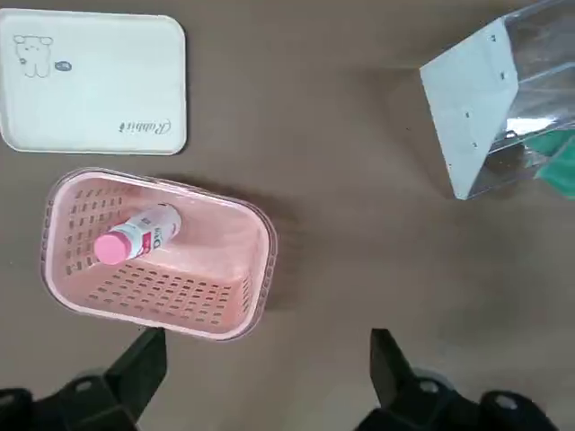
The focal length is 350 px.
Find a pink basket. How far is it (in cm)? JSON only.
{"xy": [202, 286], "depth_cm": 60.4}
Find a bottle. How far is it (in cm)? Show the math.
Pixel: (130, 240)
Opposite edges: (129, 219), (147, 253)
Size in the image = √((147 - 129)² + (253 - 219)²) = 38 px
Real size ≈ 5.0 cm
Distance from the camera = focal length × real size / size in the image = 350 × 5.0 / 38 = 46.1 cm
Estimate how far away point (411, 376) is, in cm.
10.5
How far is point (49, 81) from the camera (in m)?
0.571
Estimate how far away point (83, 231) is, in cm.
50.3
